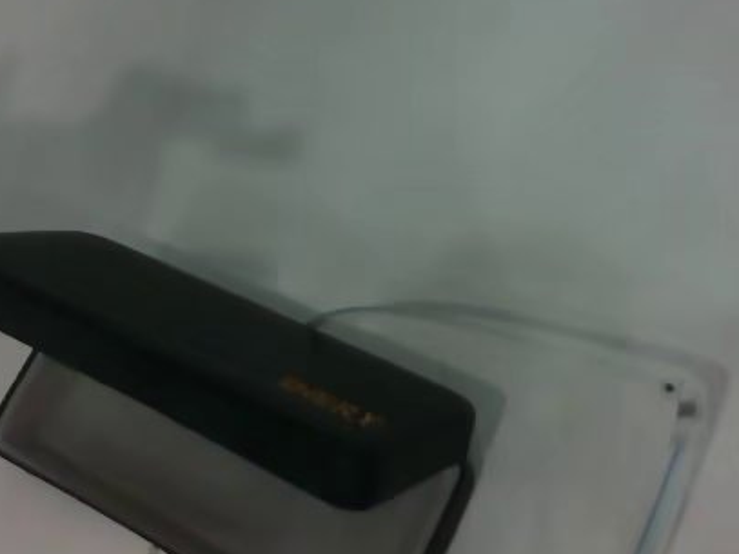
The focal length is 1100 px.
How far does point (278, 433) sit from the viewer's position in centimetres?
28.2

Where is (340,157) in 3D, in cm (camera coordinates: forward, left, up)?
(39.8, 1.1, 4.4)

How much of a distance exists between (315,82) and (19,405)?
0.16m

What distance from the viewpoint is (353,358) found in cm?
33.5

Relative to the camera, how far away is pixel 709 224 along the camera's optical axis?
0.34 meters

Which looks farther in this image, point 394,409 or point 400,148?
point 400,148

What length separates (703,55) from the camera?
361 mm

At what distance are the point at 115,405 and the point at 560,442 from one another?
153mm

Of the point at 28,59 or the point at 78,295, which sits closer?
the point at 78,295

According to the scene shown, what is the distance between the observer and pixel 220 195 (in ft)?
1.35

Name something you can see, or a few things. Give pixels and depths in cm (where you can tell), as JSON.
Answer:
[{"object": "case", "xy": [206, 369], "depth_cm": 29.7}, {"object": "glasses", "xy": [660, 478]}]

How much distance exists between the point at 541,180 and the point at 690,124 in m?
0.05

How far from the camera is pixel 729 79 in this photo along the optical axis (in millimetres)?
356

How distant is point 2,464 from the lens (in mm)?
407

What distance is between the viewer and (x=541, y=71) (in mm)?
380

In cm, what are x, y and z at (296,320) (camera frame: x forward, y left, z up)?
(38.4, 2.5, -1.5)

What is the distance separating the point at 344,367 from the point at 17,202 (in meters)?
0.19

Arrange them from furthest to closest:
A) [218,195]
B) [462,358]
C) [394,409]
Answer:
[218,195]
[462,358]
[394,409]
